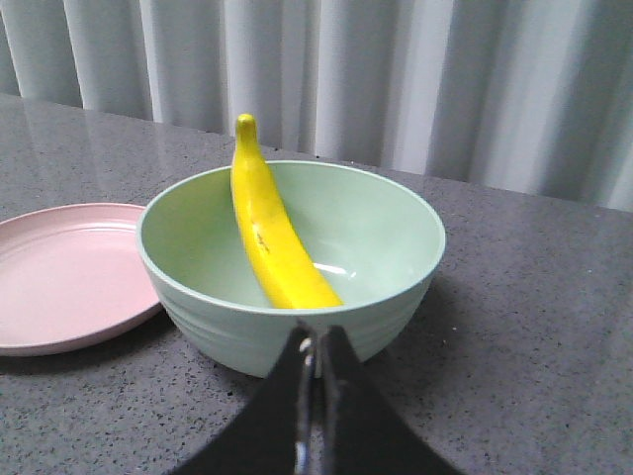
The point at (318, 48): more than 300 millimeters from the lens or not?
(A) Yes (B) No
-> A
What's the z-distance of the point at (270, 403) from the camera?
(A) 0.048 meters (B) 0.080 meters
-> B
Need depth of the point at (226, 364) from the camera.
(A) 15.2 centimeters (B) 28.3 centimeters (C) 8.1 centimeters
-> B
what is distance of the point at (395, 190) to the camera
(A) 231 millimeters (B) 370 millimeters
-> B
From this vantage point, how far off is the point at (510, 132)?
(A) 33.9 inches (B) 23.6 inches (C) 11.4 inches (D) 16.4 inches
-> B
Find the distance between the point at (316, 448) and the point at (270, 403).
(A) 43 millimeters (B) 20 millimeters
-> B
